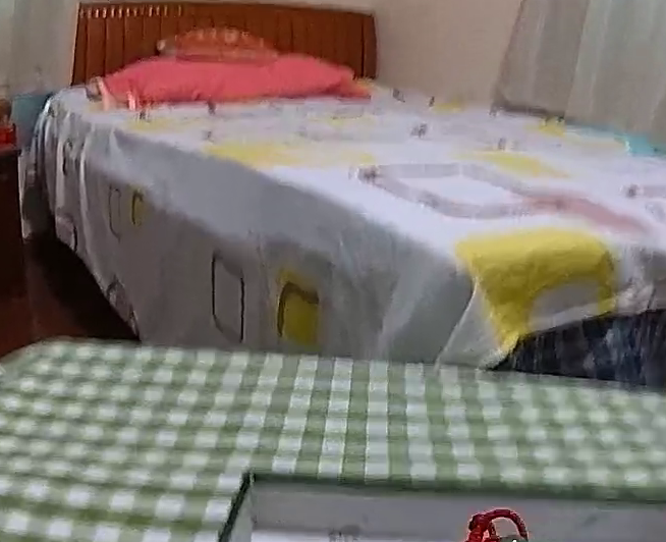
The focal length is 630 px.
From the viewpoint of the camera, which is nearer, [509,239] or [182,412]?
[182,412]

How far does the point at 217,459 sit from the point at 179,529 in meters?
0.077

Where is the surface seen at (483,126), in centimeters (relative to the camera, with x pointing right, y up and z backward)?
(37.6, 39.0, -160.7)

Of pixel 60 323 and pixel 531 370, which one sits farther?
pixel 60 323

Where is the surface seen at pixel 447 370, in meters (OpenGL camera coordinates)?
(0.095, -0.082, -0.509)

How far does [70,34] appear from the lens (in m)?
2.021

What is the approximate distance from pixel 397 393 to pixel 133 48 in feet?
7.133

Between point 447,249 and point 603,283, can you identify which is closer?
point 447,249

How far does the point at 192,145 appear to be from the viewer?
3.413 ft

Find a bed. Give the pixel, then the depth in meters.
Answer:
(434, 236), 0.560 meters

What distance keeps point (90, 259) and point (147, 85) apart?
2.323 feet

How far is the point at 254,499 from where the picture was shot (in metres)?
0.294

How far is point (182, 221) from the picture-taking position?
96.2 centimetres

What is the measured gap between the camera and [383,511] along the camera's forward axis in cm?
28.8

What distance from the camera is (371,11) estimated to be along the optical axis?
283.3 cm

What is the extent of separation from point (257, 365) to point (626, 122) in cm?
165.3

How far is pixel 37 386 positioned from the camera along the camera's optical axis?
0.463m

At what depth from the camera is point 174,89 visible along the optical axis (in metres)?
1.917
